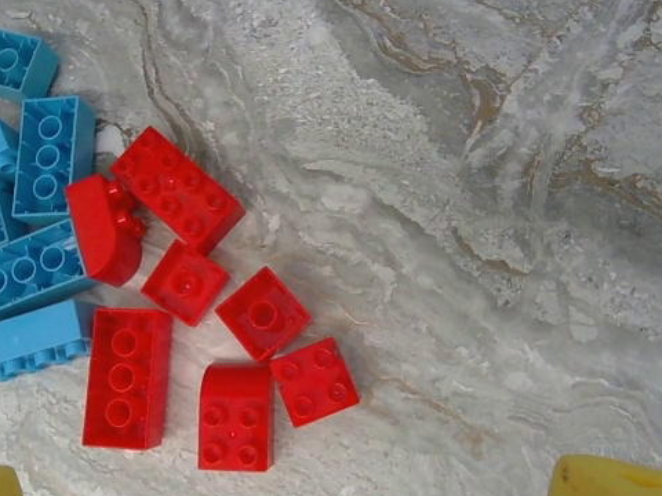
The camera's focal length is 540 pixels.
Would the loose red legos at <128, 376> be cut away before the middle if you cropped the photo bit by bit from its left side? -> yes
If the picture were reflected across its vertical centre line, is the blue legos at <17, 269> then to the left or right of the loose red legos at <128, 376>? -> right
